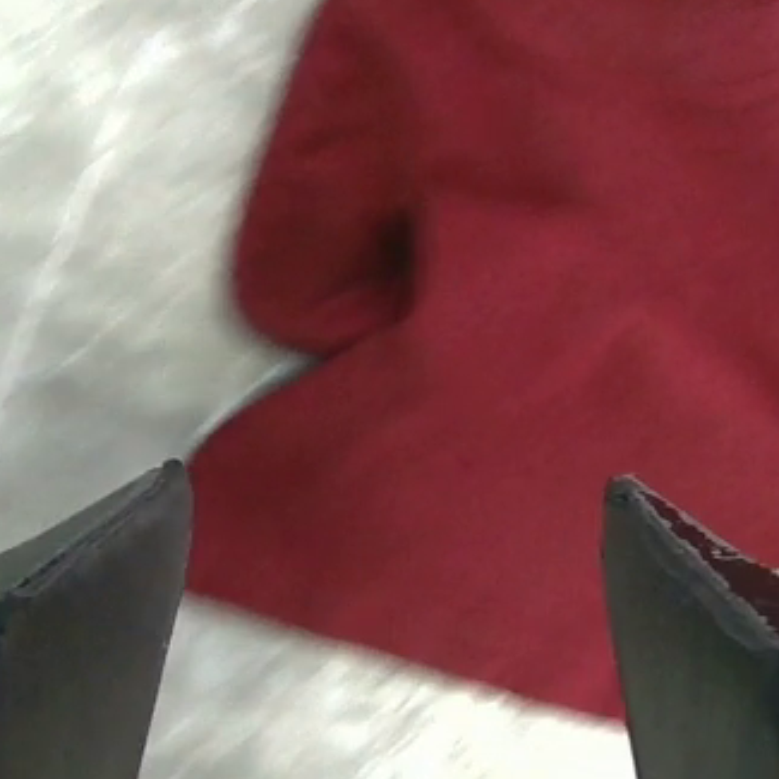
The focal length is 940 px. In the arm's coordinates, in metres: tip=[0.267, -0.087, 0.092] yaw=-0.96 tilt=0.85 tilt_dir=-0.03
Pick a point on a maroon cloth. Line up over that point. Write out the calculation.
Maroon cloth: at (703, 195)
Where the gripper would land: (206, 388)
Error right in the image ≈ 0.146 m
Error up in the image ≈ 0.043 m
Image right, in the arm's axes = (cos(yaw), sin(yaw)) = (cos(-0.96), sin(-0.96)) = (0.574, -0.819)
Image up, in the arm's axes = (-sin(yaw), cos(yaw)) = (0.819, 0.574)
Move = error right × image right + error up × image up = 0.146 × (0.574, -0.819) + 0.043 × (0.819, 0.574) = (0.119, -0.095) m
Goal = tip + move = (0.267, -0.087) + (0.119, -0.095) = (0.386, -0.182) m
Length of the move = √(0.119² + (-0.095)²) = 0.152 m
Lined up to begin with (within 0.02 m)? 0.152 ≥ 0.02, so no
